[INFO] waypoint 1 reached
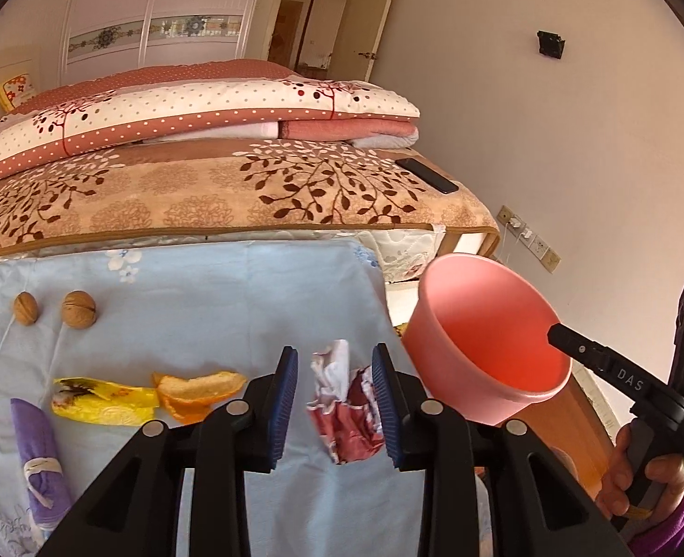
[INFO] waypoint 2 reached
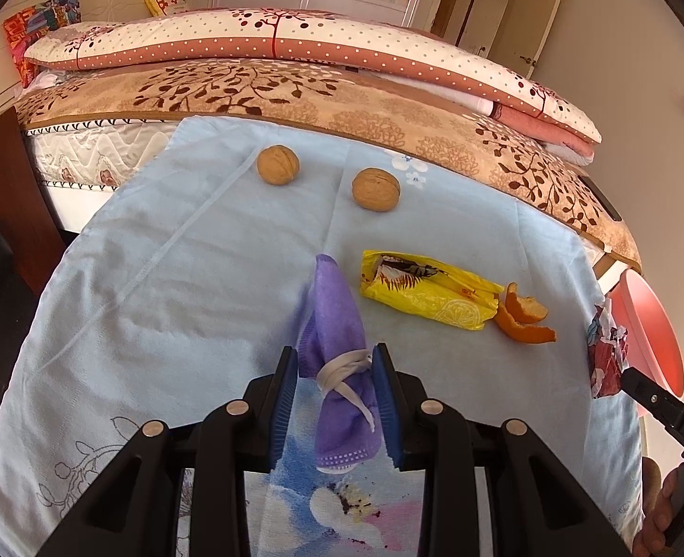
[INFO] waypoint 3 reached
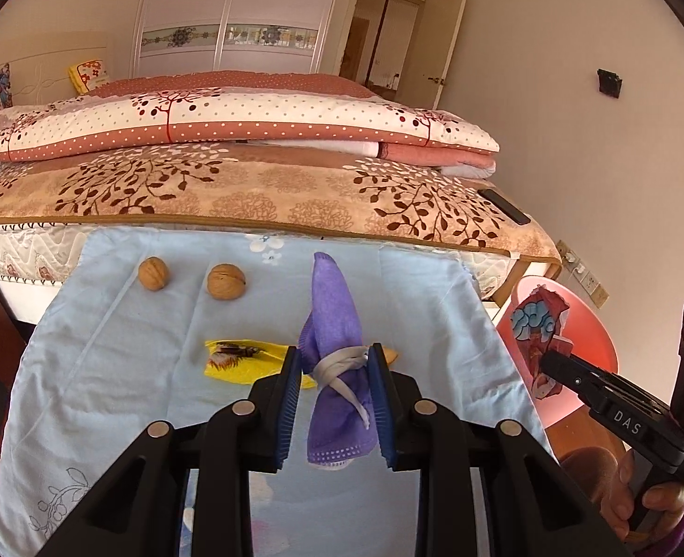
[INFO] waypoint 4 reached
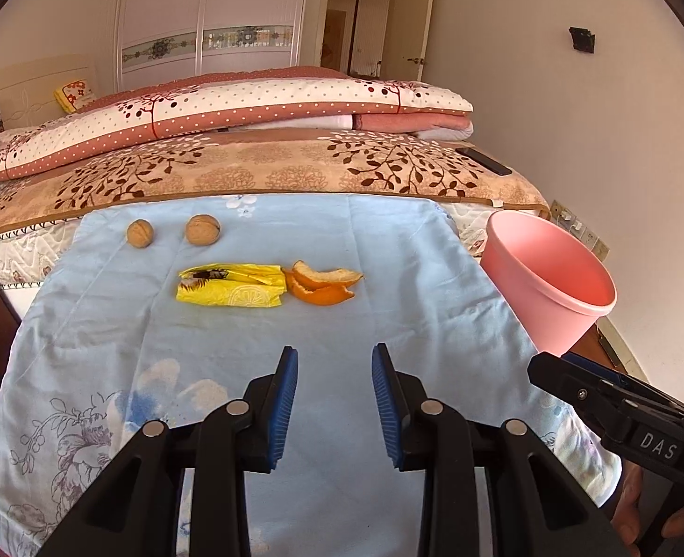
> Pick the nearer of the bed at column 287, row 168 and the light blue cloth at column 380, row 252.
the light blue cloth
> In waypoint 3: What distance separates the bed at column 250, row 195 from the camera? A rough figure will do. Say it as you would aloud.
forty-three centimetres
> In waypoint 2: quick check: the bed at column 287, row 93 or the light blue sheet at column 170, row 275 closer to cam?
the light blue sheet
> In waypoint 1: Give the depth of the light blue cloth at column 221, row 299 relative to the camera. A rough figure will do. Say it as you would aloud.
twenty-six centimetres
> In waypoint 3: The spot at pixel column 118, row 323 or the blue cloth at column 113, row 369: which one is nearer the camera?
the blue cloth at column 113, row 369
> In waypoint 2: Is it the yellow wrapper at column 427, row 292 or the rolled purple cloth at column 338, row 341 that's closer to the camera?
the rolled purple cloth
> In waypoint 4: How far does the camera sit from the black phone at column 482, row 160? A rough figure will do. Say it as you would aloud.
sixty-three centimetres
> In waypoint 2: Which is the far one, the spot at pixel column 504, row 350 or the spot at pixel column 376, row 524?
the spot at pixel column 504, row 350
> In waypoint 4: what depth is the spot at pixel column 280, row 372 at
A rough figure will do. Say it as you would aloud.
ten centimetres
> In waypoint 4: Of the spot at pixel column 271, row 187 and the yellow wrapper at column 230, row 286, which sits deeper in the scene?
the spot at pixel column 271, row 187
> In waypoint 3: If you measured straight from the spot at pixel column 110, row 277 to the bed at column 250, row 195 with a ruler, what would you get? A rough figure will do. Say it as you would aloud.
twenty-six centimetres
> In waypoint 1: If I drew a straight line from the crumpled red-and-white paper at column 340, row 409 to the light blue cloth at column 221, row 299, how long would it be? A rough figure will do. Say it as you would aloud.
sixteen centimetres
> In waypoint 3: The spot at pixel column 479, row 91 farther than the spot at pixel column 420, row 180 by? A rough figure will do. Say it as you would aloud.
one hundred ten centimetres
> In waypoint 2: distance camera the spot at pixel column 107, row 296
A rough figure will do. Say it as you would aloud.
thirteen centimetres
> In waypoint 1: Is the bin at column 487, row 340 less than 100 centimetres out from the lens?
yep
